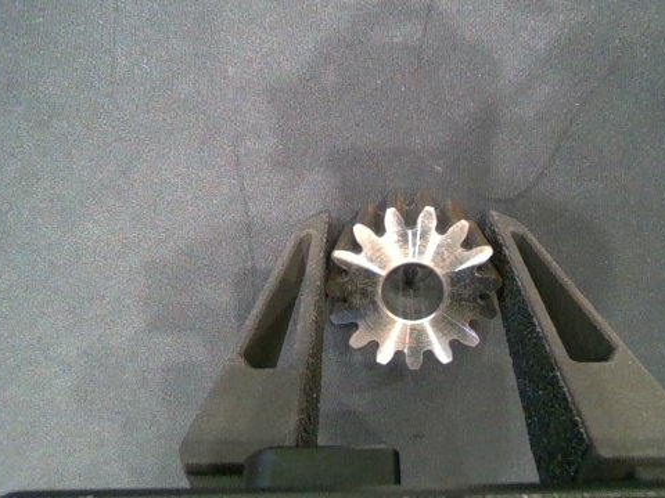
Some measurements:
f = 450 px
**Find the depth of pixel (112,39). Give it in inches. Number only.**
4.8

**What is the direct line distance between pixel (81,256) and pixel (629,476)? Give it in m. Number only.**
0.149

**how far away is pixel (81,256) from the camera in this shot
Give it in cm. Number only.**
14.4

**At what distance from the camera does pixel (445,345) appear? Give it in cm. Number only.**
10.9

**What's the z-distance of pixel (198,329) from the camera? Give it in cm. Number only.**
14.6

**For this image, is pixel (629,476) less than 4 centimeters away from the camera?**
no

